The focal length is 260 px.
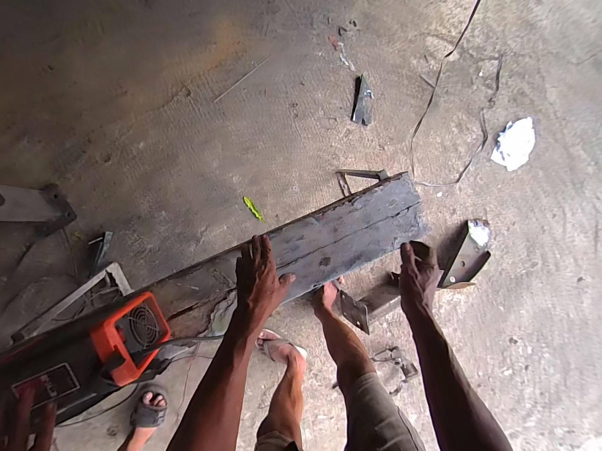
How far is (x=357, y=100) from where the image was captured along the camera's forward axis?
1.035 m

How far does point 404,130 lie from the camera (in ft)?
3.518

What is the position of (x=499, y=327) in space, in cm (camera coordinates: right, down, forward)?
(97.6, 50.2, 128.8)

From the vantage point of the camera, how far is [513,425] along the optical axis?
1461 mm

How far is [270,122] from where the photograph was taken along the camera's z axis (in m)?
1.001

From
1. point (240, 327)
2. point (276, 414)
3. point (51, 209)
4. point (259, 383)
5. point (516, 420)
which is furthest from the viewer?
point (516, 420)

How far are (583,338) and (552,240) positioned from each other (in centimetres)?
64.8

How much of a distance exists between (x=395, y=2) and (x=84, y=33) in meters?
1.176

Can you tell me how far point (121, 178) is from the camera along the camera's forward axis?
0.944 m

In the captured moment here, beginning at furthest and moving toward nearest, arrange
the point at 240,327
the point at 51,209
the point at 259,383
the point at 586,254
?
the point at 586,254
the point at 259,383
the point at 51,209
the point at 240,327

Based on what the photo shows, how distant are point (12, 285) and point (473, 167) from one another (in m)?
1.793

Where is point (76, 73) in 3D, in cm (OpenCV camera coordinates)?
(-79.7, -54.2, 93.0)

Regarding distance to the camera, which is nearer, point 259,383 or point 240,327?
point 240,327

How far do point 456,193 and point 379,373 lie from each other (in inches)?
34.79

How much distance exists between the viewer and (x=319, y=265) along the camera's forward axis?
598 mm

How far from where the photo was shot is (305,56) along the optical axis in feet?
3.311

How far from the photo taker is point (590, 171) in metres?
1.199

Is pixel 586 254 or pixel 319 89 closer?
pixel 319 89

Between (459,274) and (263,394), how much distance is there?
97.0cm

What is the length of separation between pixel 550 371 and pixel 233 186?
1924 millimetres

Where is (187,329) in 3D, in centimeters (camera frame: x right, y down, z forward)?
(-24.6, 22.7, 57.0)

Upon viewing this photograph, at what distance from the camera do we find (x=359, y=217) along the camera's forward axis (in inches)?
23.79

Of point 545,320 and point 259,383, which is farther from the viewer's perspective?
point 545,320
